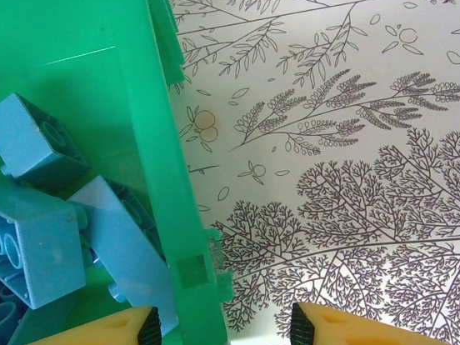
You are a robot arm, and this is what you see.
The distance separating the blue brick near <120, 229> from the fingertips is 5.3 cm.
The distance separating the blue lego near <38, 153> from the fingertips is 9.6 cm.
